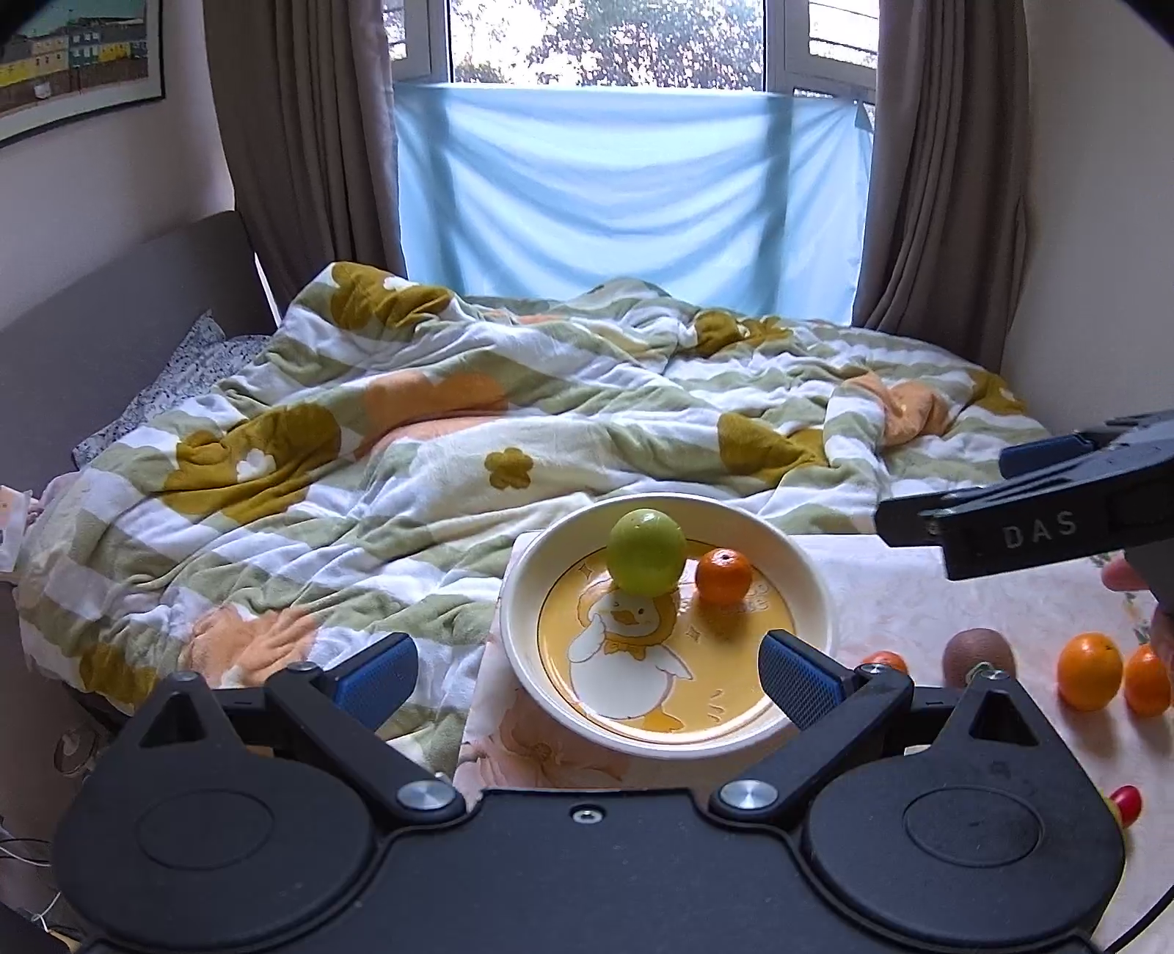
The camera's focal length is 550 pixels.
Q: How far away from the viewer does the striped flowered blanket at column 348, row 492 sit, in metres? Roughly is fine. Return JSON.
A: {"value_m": 0.75}
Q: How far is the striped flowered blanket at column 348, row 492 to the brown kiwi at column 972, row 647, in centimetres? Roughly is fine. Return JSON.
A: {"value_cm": 77}
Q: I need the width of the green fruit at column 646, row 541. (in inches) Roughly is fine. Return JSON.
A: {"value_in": 2}
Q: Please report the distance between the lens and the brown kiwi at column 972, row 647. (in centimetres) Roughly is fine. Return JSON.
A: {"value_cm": 26}
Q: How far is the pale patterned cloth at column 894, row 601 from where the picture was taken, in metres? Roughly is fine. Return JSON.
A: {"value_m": 0.34}
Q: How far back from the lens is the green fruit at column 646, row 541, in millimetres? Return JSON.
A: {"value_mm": 323}
